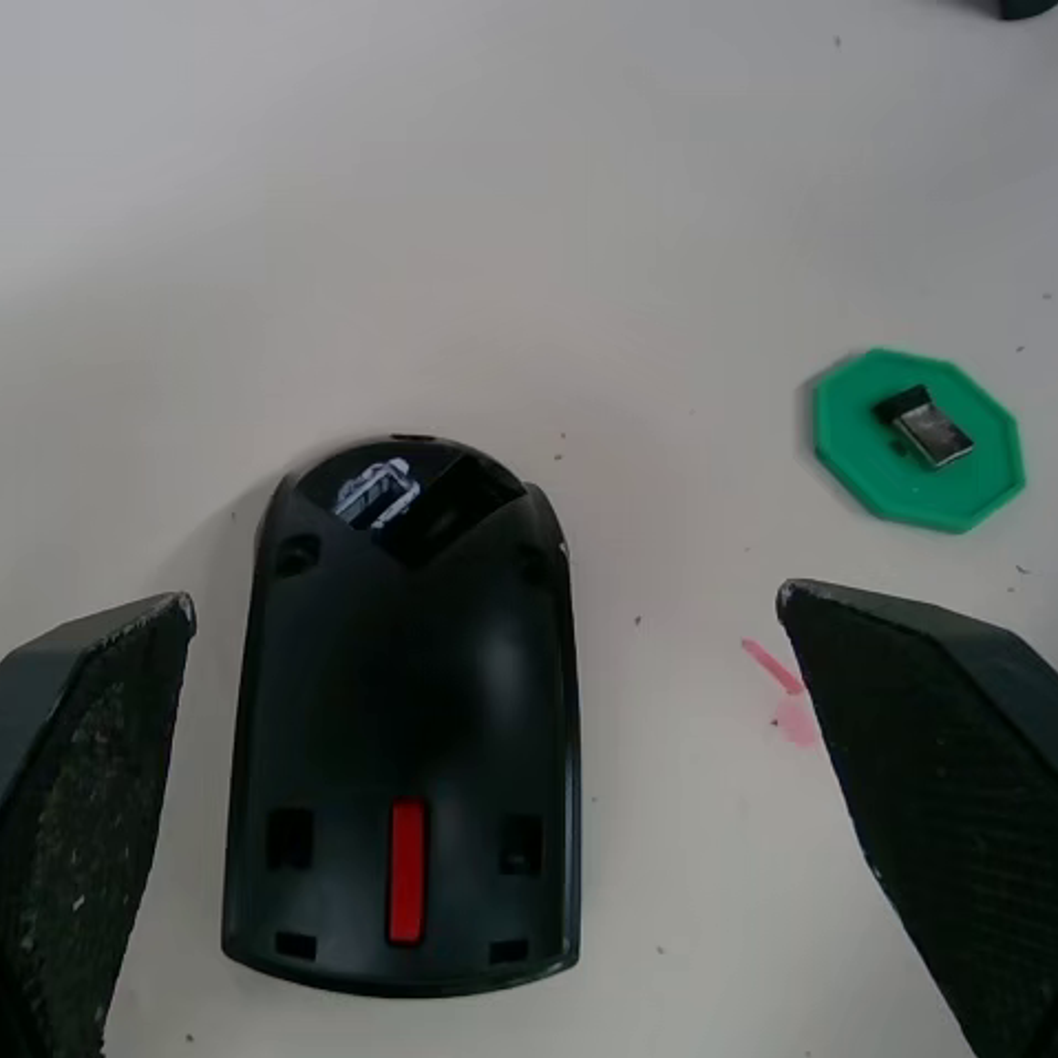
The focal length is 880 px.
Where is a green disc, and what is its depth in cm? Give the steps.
Pixel: (875, 462)
Edges: (843, 364), (991, 513)
Span in pixels = sqrt((991 - 843)^2 + (513 - 364)^2) = 210 px
Physical span ≈ 4.6 cm
Distance = focal length * physical span / span in pixels = 880 * 4.6 / 210 = 19.3 cm
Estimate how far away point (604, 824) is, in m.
0.157
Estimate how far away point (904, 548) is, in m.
0.185
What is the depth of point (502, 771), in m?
0.141
